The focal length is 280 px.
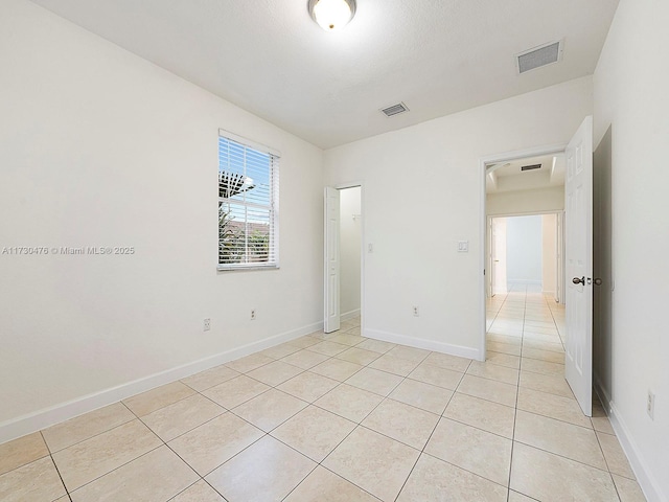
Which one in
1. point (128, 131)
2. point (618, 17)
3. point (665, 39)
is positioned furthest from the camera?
point (128, 131)

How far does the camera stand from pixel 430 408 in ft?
6.76

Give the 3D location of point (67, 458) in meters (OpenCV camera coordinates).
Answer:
(-1.49, 1.15, 1.56)

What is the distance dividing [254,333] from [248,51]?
275 centimetres

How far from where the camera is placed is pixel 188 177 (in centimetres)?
265

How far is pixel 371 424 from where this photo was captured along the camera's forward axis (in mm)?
1872

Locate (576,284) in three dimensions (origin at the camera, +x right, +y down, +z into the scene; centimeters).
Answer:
(185, 26, 215)

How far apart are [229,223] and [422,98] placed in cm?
242

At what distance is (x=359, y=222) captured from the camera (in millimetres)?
5145

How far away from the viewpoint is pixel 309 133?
12.3ft

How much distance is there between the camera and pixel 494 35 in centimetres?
202

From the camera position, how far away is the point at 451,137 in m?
3.18

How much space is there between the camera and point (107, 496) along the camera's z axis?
1310 millimetres

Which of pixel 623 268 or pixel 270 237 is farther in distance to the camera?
pixel 270 237

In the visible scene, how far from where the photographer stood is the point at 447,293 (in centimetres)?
319

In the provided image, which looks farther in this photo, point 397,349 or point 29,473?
point 397,349

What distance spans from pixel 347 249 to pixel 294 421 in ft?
10.8

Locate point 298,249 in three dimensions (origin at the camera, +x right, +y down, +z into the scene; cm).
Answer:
(-50, -2, 388)

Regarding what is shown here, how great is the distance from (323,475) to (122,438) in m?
1.28

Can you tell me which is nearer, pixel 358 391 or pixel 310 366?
pixel 358 391

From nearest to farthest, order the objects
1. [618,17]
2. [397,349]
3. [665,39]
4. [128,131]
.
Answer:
[665,39], [618,17], [128,131], [397,349]

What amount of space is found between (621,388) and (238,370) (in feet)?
9.49

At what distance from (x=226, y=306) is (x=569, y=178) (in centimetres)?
345
